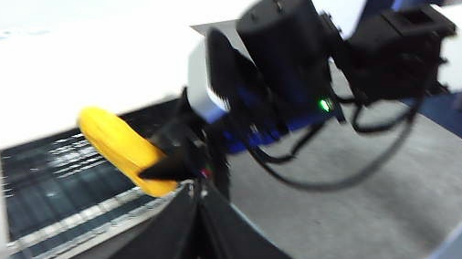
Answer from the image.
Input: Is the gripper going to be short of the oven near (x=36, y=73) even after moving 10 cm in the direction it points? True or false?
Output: true
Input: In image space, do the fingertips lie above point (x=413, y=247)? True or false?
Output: True.
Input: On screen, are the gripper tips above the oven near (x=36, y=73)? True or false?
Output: False.
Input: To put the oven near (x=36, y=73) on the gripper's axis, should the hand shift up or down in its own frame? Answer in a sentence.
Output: To aim directly at the oven near (x=36, y=73), the end effector must shift, in its own frame, down.
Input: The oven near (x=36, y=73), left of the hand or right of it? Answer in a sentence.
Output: Relative to the end effector, the oven near (x=36, y=73) falls on the left.
